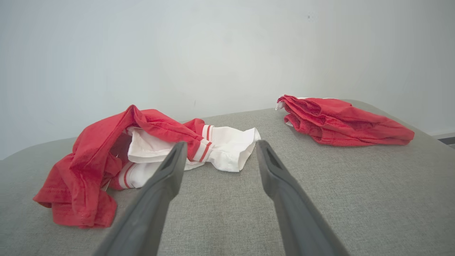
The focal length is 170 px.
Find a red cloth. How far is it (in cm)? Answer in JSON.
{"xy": [340, 125], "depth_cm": 26.0}
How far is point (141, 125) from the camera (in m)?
0.226
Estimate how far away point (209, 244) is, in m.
0.177
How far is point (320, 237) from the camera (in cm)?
5.8
